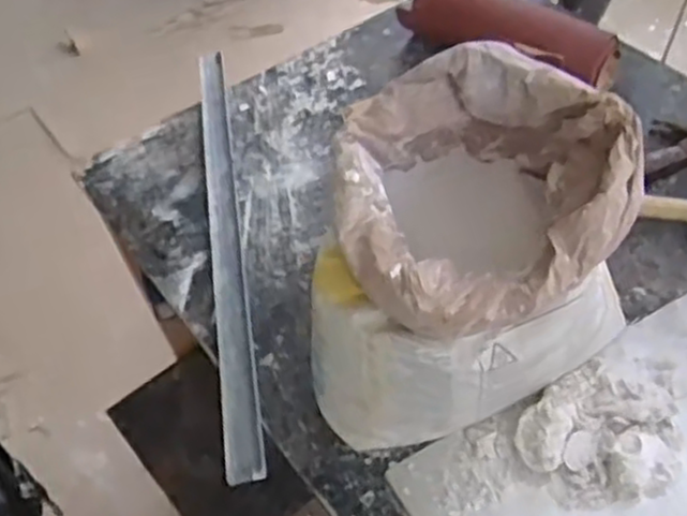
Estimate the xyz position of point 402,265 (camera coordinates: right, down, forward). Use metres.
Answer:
(0.049, 0.006, 0.657)

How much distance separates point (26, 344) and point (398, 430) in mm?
1509

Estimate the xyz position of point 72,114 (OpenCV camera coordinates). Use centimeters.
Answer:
(-83.3, -44.3, 259.4)

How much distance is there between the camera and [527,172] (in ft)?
2.783

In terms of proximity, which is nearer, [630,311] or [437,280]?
[437,280]

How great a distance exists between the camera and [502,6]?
1147mm

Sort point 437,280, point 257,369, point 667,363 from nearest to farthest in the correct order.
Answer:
1. point 437,280
2. point 667,363
3. point 257,369

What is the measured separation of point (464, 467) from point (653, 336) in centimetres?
26.7

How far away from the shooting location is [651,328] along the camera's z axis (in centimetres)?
87.1

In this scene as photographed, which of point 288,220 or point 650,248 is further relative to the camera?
point 288,220

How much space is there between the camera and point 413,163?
87.5 centimetres

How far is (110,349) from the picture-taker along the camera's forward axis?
197.1 cm

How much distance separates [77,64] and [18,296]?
99.1cm

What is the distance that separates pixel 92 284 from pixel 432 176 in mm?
1406

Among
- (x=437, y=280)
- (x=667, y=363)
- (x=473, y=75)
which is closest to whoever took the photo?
(x=437, y=280)

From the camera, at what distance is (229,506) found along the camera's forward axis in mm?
1528

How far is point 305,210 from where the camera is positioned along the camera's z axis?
1075 millimetres

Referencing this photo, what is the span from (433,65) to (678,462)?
0.445 meters

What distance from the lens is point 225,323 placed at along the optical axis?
0.947 m

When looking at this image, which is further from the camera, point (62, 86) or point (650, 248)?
point (62, 86)

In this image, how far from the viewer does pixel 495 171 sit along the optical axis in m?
0.868

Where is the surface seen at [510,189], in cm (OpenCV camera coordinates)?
(18.4, -7.5, 87.0)

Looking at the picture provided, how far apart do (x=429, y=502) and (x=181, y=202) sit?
21.73 inches
